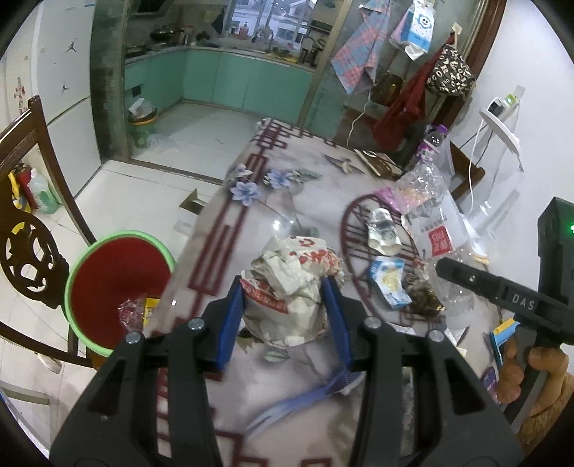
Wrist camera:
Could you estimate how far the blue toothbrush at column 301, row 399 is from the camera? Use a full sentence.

In camera coordinates, the blue toothbrush at column 301, row 399 has a depth of 0.21 m.

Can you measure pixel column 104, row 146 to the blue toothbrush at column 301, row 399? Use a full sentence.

Measured point to point, pixel column 104, row 146 and the blue toothbrush at column 301, row 399 are 2.04 m apart.

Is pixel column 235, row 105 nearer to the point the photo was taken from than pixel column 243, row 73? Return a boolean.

false

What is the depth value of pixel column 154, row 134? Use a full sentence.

The camera's distance to pixel column 154, row 134 comes out to 1.58 m.

